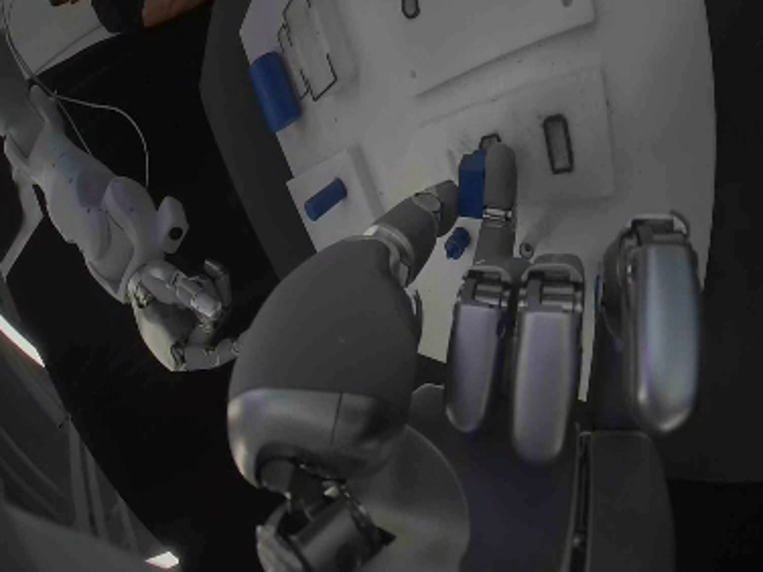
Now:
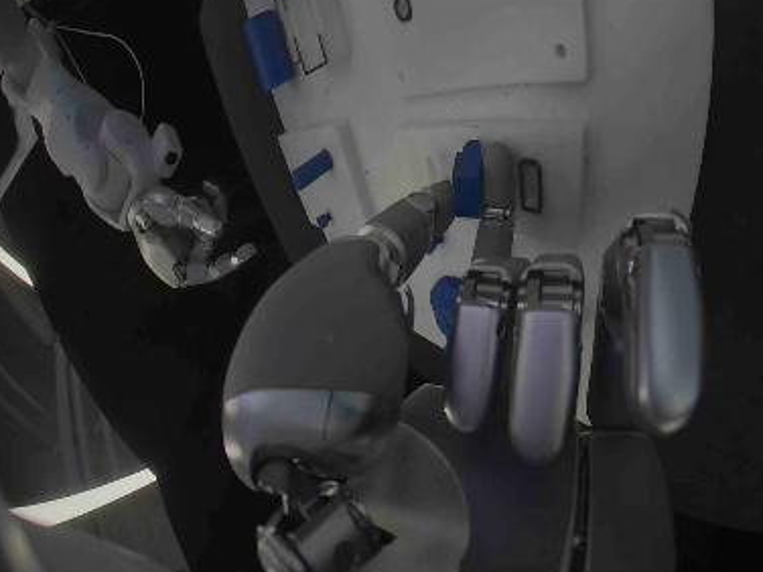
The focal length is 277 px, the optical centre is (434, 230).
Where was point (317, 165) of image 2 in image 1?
[330, 194]
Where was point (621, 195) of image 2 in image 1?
[647, 129]
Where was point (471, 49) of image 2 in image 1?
[482, 25]
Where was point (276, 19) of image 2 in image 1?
[281, 59]
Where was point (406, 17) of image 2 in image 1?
[414, 13]
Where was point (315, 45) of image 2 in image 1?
[323, 67]
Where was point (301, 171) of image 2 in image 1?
[313, 201]
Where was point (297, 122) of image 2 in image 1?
[305, 163]
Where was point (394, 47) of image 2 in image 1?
[404, 47]
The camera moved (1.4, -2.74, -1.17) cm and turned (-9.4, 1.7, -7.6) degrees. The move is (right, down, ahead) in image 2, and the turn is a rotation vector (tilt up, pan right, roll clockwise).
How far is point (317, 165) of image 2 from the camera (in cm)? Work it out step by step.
Same point in image 1: (330, 194)
Lens distortion: too large to triangulate
Estimated depth ~ 22.5 cm
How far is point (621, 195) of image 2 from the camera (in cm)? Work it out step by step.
Same point in image 1: (647, 129)
Lens distortion: too large to triangulate
Estimated depth ~ 10.9 cm
